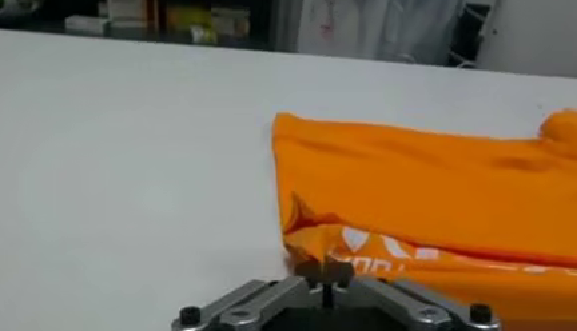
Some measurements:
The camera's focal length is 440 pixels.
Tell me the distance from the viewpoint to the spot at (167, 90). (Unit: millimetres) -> around 503 mm
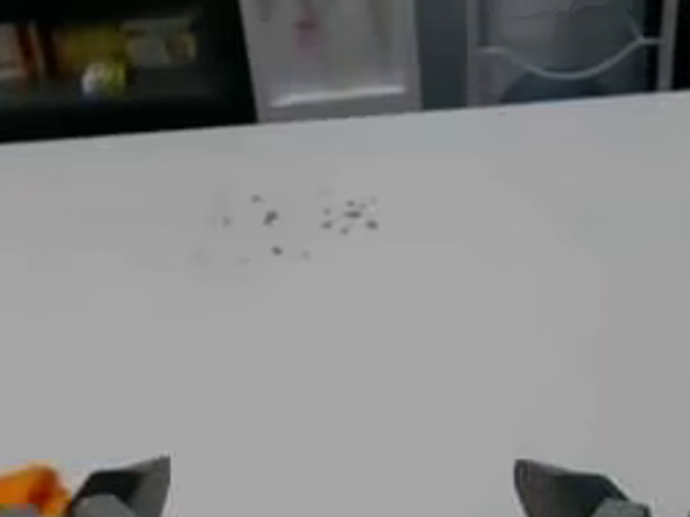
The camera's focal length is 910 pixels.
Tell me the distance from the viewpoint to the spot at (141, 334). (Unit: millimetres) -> around 509 mm
